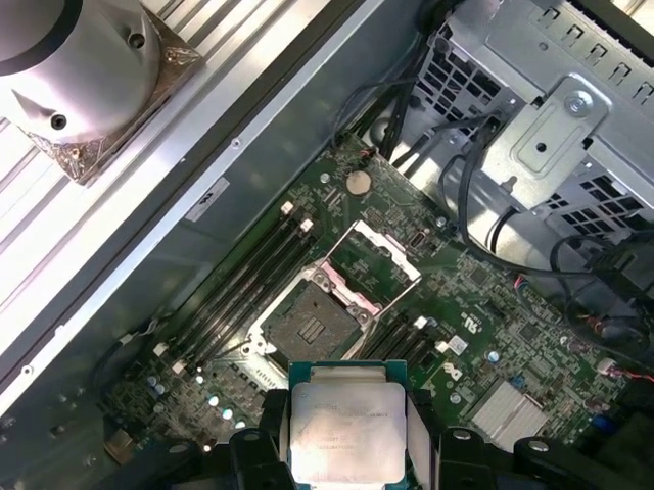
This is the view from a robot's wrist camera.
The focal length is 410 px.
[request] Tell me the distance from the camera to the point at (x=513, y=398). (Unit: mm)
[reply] 310 mm.
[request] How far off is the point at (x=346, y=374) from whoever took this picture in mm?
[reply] 160 mm, roughly.
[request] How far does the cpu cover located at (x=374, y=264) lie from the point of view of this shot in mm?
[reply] I'd estimate 327 mm.
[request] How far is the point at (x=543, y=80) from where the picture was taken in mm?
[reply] 253 mm from the camera.
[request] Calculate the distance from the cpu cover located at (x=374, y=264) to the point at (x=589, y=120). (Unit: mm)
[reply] It comes to 173 mm.
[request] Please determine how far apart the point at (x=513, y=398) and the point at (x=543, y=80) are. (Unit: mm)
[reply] It comes to 229 mm.
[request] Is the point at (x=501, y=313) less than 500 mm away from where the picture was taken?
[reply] yes
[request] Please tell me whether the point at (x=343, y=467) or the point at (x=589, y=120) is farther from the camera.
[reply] The point at (x=589, y=120) lies farther out.
